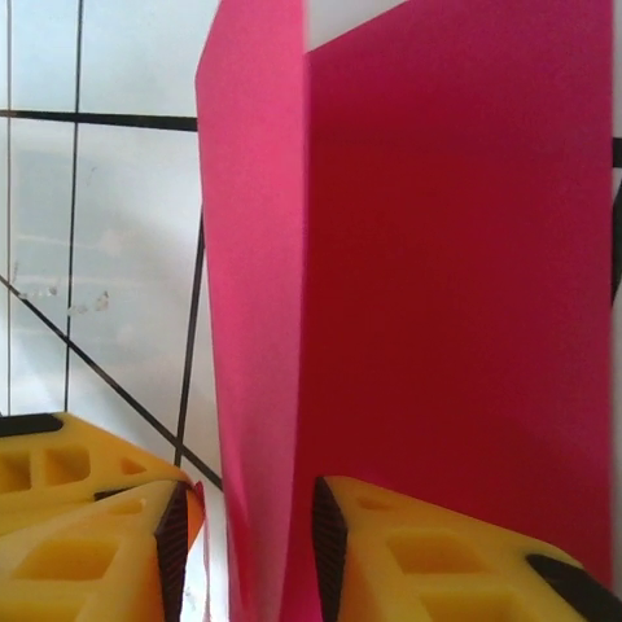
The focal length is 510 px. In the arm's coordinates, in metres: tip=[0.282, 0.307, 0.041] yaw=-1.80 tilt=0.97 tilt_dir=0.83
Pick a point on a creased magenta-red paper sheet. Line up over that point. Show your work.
Creased magenta-red paper sheet: pixel (408, 174)
Going straight down, the gripper lands at: (341, 474)
Gap right in the image ≈ 0.017 m
Gap up in the image ≈ 0.059 m
Image right, in the arm's axes = (cos(yaw), sin(yaw)) = (cos(-1.80), sin(-1.80)) = (-0.227, -0.974)
Image up, in the arm's axes = (-sin(yaw), cos(yaw)) = (0.974, -0.227)
Move = gap right × image right + gap up × image up = 0.017 × (-0.227, -0.974) + 0.059 × (0.974, -0.227) = (0.054, -0.030) m
Target = tip + move = (0.282, 0.307) + (0.054, -0.030) = (0.336, 0.277) m
Length of the move = √(0.054² + (-0.030)²) = 0.062 m
Lined up to begin with (within 0.02 m)? 0.062 ≥ 0.02, so no
